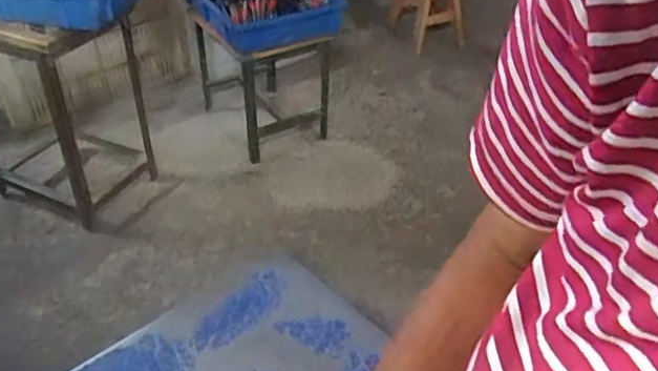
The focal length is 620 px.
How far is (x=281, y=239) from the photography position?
1394mm

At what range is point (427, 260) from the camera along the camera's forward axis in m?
1.39

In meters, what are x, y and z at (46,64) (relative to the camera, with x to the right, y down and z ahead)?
(-0.517, -0.221, 1.087)

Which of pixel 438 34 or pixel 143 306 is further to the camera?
pixel 438 34

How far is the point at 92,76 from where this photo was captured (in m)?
1.72

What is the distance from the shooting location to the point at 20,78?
5.162 ft

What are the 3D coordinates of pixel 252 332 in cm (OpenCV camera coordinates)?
(-12.5, 23.8, 100.0)

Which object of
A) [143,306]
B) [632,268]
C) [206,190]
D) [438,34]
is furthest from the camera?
[438,34]

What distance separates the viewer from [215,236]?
1389 millimetres

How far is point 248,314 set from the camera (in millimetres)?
1024

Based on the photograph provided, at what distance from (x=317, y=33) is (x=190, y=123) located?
1.544 feet

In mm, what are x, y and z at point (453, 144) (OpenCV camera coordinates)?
(350, -116, 1776)

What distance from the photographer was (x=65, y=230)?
1387 mm

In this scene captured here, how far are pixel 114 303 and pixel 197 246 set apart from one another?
0.737 ft

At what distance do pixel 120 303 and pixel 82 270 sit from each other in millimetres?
122

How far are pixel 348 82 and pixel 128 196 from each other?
751 mm

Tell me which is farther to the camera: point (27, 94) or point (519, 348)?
point (27, 94)

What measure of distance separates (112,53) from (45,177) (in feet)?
1.36

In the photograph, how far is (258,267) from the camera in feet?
4.28

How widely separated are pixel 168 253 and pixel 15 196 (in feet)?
1.37

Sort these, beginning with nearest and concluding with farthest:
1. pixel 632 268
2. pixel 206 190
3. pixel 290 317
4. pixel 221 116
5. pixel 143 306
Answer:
1. pixel 632 268
2. pixel 290 317
3. pixel 143 306
4. pixel 206 190
5. pixel 221 116

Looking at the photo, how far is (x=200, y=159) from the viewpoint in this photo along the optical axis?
1.58 metres

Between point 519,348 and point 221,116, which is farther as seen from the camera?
point 221,116
